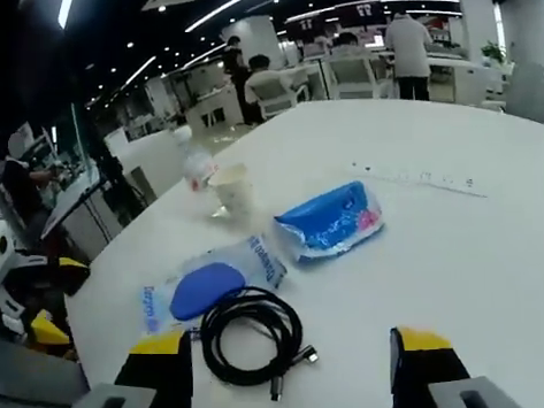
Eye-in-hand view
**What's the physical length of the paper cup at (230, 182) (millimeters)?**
close to 84 mm

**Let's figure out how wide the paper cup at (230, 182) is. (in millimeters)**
Around 56 mm, I'd say.

